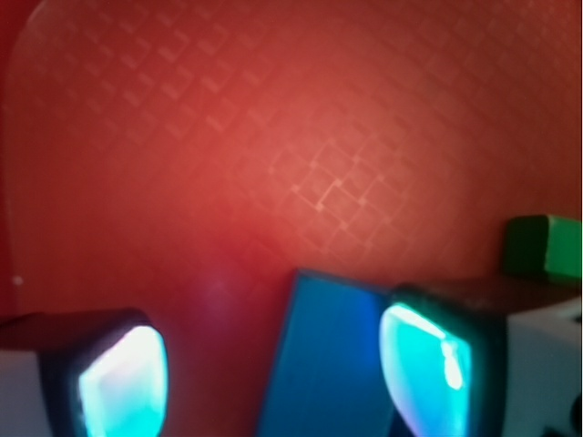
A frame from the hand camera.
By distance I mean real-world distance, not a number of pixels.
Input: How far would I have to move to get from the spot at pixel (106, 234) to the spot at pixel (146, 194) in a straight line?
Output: 1.9cm
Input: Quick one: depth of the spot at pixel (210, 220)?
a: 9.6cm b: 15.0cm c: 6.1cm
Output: a: 9.6cm
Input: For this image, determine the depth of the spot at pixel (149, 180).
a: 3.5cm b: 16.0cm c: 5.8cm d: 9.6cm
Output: d: 9.6cm
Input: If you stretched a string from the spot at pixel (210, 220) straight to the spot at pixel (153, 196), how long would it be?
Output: 2.0cm
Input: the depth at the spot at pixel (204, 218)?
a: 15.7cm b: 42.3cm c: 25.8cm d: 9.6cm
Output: d: 9.6cm
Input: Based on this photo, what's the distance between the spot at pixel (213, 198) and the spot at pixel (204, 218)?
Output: 0.7cm
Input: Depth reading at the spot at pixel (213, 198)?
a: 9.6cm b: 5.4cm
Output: a: 9.6cm
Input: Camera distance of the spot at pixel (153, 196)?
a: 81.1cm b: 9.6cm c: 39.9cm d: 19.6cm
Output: b: 9.6cm
